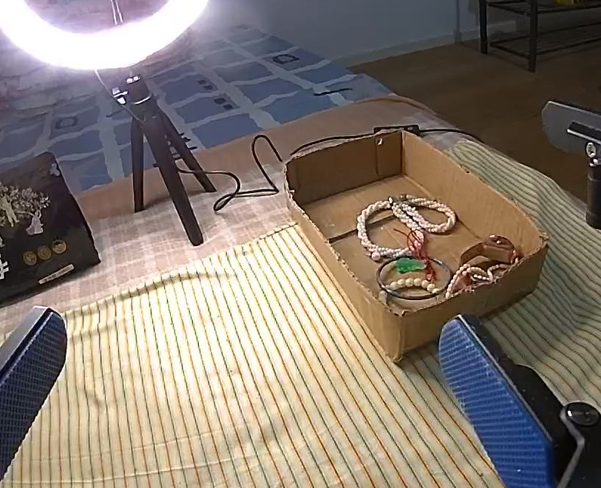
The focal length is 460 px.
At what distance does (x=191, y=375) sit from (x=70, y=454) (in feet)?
0.413

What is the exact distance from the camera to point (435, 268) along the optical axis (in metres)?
0.428

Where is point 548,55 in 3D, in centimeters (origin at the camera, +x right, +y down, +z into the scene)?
(121.5, -84.2, 181.5)

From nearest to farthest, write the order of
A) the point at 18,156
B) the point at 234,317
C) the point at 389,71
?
the point at 234,317, the point at 18,156, the point at 389,71

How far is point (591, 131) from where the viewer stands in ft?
0.428

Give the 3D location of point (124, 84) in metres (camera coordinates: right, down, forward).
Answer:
(-0.194, -0.175, 0.456)

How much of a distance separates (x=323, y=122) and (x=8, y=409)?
702 mm

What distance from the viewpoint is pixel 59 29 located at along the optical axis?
369mm

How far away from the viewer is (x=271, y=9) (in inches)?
65.86

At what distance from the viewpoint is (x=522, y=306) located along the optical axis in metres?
0.381

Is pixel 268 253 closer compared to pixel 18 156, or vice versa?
pixel 268 253

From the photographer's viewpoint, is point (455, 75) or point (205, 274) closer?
point (205, 274)

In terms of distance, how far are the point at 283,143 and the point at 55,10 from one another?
0.395 m

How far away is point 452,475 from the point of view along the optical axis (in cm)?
27.6

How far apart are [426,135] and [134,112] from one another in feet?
1.368

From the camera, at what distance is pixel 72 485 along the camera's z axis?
0.287 metres

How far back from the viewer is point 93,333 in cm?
41.2

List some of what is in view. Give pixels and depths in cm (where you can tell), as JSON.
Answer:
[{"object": "tripod", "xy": [173, 182], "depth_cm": 50.9}, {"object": "open cardboard box", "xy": [429, 336], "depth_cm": 34.5}, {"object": "long white bead necklace", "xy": [403, 218]}]
